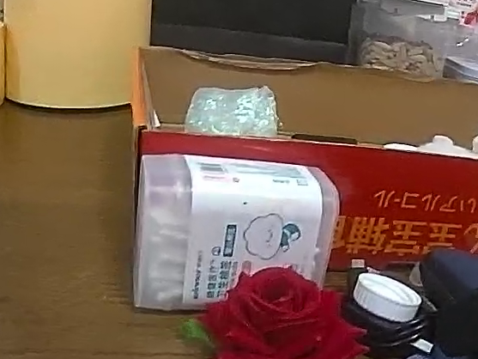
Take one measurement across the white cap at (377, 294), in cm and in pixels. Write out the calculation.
Real size ≈ 2.9 cm
Edges: (355, 284), (417, 312)
Size in pixels = √((417 - 355)² + (312 - 284)²) = 68 px
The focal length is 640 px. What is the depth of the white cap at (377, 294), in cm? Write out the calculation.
Distance from the camera = focal length · real size / size in pixels = 640 · 2.9 / 68 = 27.3 cm
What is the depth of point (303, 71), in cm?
49.5
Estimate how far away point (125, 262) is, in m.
0.328
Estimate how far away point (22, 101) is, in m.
0.561
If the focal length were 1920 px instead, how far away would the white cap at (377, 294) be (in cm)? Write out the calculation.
Distance from the camera = focal length · real size / size in pixels = 1920 · 2.9 / 68 = 81.9 cm
